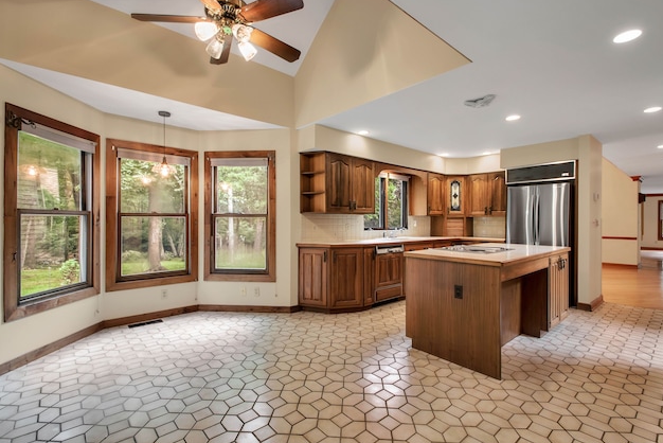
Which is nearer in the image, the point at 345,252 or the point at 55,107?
the point at 55,107

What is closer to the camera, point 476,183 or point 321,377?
point 321,377

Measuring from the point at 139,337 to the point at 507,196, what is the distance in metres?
5.81

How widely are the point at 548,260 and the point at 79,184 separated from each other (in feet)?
16.8

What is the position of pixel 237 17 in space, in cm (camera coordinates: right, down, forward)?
(-68, -147, 225)

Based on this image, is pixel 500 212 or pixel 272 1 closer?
pixel 272 1

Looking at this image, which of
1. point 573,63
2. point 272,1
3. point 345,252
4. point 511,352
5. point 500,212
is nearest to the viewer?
point 272,1

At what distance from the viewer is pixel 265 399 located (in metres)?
2.17

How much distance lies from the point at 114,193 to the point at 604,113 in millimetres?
5849

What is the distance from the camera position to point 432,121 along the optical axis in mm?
4037

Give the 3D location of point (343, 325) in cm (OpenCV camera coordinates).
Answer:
(15, 125, 374)

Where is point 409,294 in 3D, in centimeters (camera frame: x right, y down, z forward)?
(78, 73, 312)

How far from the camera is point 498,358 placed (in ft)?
8.09

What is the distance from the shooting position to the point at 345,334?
3.44 meters

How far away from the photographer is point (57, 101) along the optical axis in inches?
120

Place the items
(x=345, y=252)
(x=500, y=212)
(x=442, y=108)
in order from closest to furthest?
1. (x=442, y=108)
2. (x=345, y=252)
3. (x=500, y=212)

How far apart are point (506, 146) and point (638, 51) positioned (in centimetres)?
306

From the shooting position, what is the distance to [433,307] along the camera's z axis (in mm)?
2907

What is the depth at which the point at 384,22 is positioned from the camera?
10.3 ft

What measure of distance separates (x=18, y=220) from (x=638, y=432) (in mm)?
4805

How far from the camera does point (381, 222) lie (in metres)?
5.83

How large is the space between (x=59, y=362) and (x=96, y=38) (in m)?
2.93

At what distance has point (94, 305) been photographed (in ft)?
11.6
